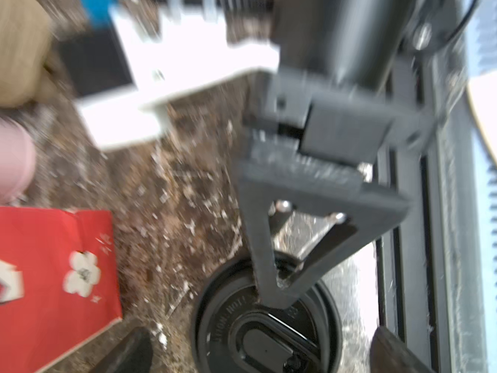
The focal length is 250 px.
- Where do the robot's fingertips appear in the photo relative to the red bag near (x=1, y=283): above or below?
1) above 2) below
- 2) below
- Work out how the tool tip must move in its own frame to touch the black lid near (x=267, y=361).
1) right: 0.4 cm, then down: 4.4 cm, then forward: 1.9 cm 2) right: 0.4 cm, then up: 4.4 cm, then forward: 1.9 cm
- 1) right: 0.4 cm, then down: 4.4 cm, then forward: 1.9 cm
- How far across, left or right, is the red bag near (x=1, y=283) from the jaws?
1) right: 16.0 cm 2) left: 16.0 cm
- 2) left: 16.0 cm
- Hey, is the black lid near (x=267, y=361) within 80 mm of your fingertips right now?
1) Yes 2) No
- 1) Yes
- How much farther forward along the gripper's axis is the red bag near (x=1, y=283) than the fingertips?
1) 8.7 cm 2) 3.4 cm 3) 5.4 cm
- 3) 5.4 cm
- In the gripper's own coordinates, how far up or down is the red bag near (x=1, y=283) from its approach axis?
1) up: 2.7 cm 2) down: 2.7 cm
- 2) down: 2.7 cm
